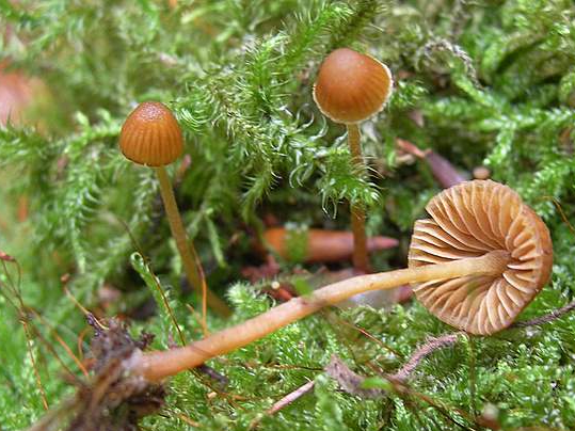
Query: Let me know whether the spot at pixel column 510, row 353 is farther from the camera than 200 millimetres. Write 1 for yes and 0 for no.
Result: 0
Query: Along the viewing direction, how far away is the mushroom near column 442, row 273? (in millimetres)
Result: about 94 millimetres
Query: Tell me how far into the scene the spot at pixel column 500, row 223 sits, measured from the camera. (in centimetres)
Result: about 9.1 centimetres
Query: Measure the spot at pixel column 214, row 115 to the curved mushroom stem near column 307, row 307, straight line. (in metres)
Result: about 0.026 metres
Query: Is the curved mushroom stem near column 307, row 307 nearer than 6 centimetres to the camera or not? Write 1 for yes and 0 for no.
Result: 0
